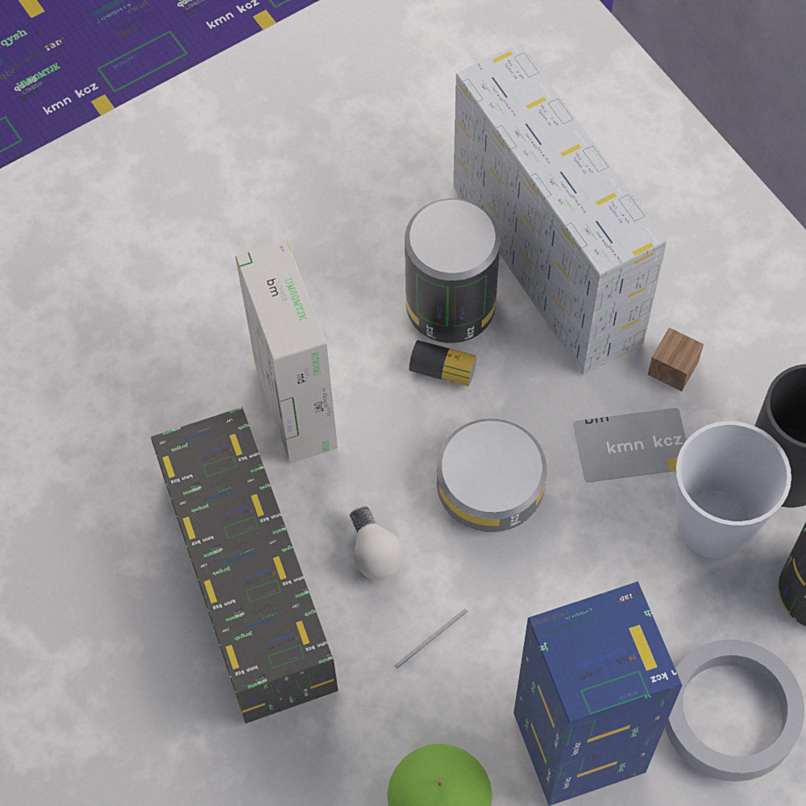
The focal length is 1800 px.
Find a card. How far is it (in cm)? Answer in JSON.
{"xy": [629, 444], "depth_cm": 142.9}
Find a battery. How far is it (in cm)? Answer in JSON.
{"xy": [442, 363], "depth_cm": 143.7}
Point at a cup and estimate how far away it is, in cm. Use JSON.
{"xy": [729, 486], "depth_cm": 139.8}
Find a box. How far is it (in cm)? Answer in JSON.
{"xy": [594, 692], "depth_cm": 112.2}
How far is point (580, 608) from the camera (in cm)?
114.7
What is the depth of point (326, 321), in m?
1.483
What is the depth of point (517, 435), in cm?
139.6
